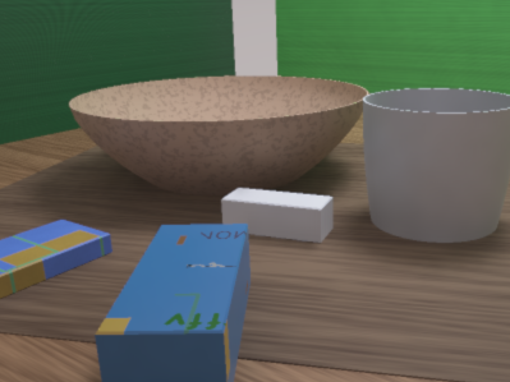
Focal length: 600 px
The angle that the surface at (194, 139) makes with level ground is 65 degrees.
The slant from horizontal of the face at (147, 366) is 90 degrees.
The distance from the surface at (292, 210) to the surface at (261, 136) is 0.061 m.
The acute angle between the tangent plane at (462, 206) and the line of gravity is 7 degrees.
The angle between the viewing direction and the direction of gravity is 73 degrees.
